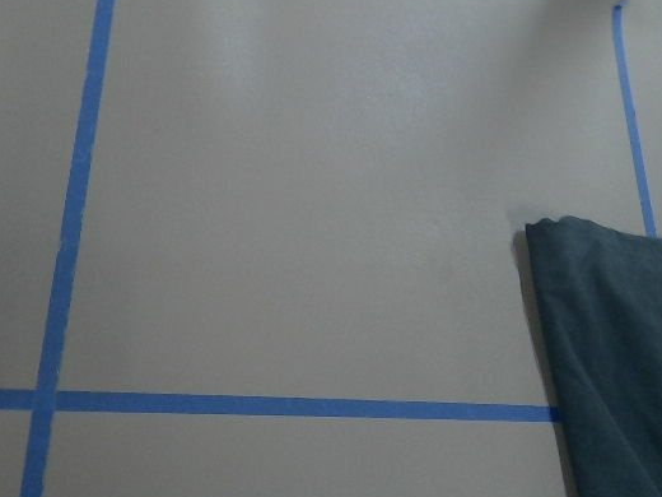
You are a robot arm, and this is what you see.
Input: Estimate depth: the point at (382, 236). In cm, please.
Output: Close to 38 cm.
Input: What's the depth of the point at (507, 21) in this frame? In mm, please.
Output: Somewhere near 471 mm.
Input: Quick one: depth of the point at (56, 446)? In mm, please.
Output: Somewhere near 286 mm.
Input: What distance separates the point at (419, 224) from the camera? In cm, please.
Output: Maybe 39 cm.
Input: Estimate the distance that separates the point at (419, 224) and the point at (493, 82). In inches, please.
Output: My estimate is 5 in.
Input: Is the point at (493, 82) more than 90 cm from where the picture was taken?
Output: Nope
